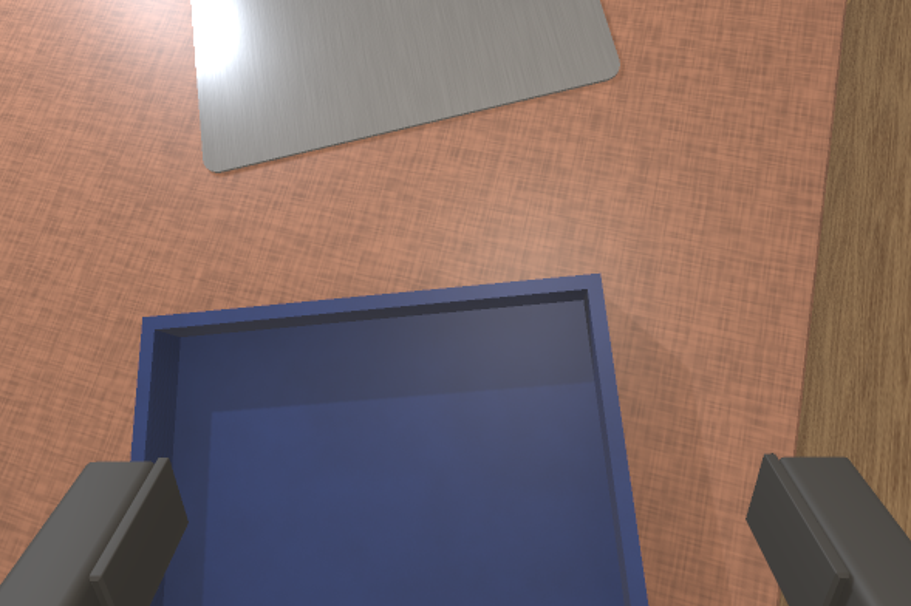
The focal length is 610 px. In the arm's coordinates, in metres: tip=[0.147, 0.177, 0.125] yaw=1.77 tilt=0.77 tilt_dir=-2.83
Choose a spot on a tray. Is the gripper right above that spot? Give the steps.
Tray: at (395, 461)
Where the gripper would land if lowered vertically: (507, 457)
Gap right in the image ≈ -0.057 m
Gap up in the image ≈ -0.002 m
Image right, in the arm's axes = (cos(yaw), sin(yaw)) = (cos(1.77), sin(1.77)) = (-0.198, 0.980)
Image up, in the arm's axes = (-sin(yaw), cos(yaw)) = (-0.980, -0.198)
Move = gap right · image right + gap up · image up = -0.057 · (-0.198, 0.980) + (-0.002) · (-0.980, -0.198) = (0.013, -0.055) m
New position = tip + move = (0.147, 0.177) + (0.013, -0.055) = (0.160, 0.122) m
Length of the move = √(0.013² + (-0.055)²) = 0.057 m
Lined up (within 0.02 m)? 0.057 ≥ 0.02, so no
